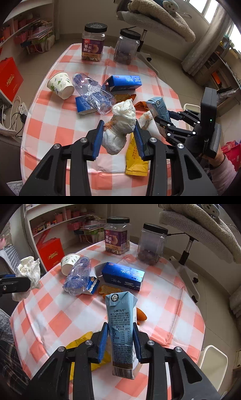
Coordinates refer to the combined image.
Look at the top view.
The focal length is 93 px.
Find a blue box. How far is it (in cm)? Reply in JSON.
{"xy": [125, 83], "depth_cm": 29.5}
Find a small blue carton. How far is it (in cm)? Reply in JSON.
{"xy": [84, 104], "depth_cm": 25.7}
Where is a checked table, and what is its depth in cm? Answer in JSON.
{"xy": [49, 120], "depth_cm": 22.0}
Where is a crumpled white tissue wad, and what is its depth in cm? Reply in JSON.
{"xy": [123, 119], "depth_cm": 10.9}
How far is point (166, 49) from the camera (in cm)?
116.8
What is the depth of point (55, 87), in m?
0.237
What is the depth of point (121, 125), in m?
0.109
